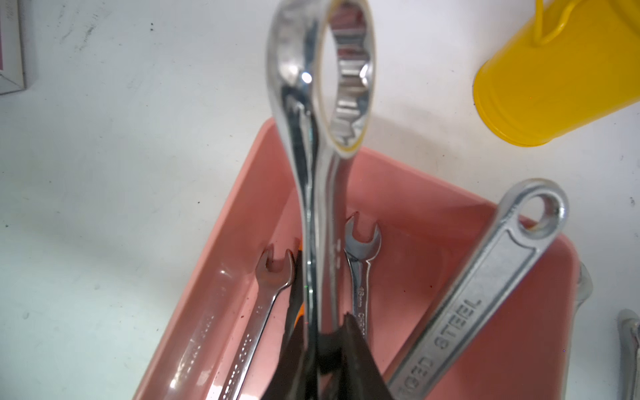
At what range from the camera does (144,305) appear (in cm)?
16.3

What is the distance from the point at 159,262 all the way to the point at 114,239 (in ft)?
0.13

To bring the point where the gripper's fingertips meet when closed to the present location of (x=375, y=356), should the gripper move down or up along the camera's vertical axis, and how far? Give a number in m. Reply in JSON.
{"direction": "down", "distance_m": 0.060}

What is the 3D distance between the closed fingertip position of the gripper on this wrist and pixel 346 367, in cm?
2.5

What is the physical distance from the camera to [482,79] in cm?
20.8

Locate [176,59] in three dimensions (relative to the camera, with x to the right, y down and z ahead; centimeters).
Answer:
(-13.0, -11.8, 20.4)

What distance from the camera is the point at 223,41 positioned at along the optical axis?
0.694ft

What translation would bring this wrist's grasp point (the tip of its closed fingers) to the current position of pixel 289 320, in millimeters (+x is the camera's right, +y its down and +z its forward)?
(-23, 31, 67)

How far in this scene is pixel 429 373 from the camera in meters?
0.11

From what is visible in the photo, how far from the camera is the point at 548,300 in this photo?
10.2 centimetres

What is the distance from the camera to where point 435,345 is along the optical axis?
0.10 m

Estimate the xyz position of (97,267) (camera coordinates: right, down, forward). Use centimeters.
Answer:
(-16.4, 4.7, 16.5)

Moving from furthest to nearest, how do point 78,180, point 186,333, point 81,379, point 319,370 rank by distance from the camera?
point 78,180
point 81,379
point 186,333
point 319,370

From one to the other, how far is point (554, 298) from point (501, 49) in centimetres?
19.4

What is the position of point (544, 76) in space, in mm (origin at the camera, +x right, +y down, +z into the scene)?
(159, -80, 158)

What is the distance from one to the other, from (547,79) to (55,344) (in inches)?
15.08

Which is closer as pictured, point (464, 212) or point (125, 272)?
point (464, 212)

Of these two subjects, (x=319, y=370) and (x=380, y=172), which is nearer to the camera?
(x=319, y=370)

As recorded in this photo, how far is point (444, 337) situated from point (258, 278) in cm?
11.9

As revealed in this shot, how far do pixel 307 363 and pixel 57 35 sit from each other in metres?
0.32

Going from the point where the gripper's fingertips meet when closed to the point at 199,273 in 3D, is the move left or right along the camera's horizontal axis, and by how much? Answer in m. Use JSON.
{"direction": "left", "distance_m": 0.055}

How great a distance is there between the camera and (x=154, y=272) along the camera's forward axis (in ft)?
0.55

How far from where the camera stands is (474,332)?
0.338 ft

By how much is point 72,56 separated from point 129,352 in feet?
0.77

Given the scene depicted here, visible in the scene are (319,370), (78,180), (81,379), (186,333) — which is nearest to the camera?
(319,370)

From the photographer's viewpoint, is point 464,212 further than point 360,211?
No

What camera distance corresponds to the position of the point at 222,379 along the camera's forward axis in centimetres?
15.6
